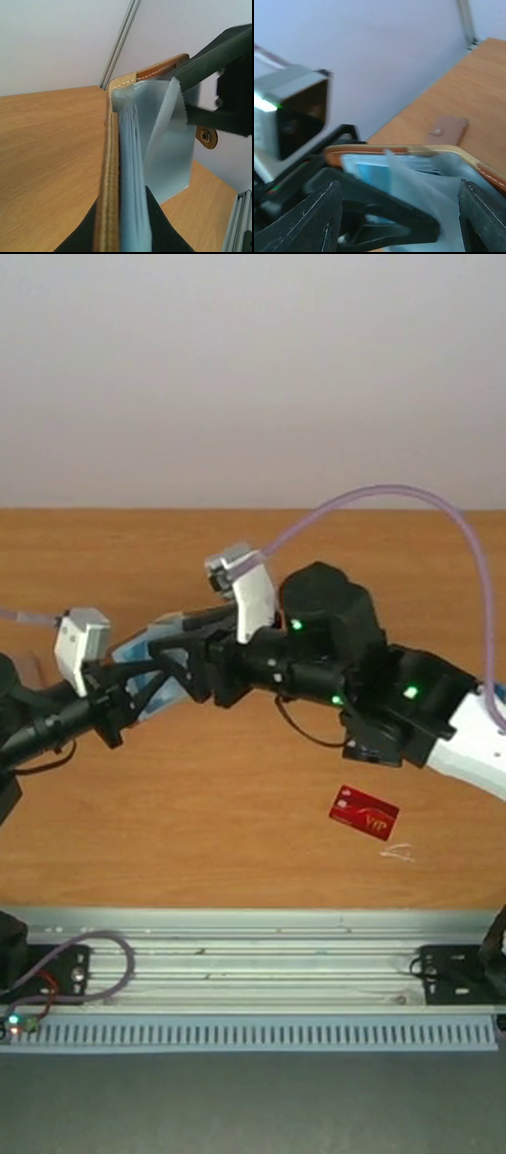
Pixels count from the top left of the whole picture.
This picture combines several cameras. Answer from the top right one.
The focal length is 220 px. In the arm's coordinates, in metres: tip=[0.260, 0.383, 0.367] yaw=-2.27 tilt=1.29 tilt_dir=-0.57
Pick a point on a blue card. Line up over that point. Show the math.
Blue card: pixel (371, 173)
Where the gripper would land: (429, 226)
Error right in the image ≈ -0.028 m
Error up in the image ≈ 0.029 m
Image right, in the arm's axes = (cos(yaw), sin(yaw)) = (cos(-2.27), sin(-2.27)) = (-0.644, -0.765)
Image up, in the arm's axes = (-sin(yaw), cos(yaw)) = (0.765, -0.644)
Move = error right * image right + error up * image up = -0.028 * (-0.644, -0.765) + 0.029 * (0.765, -0.644) = (0.040, 0.003) m
New position = tip + move = (0.260, 0.383) + (0.040, 0.003) = (0.300, 0.386) m
Length of the move = sqrt(0.040^2 + 0.003^2) = 0.040 m
Lined up before the move (within 0.02 m)? 0.040 >= 0.02, so no
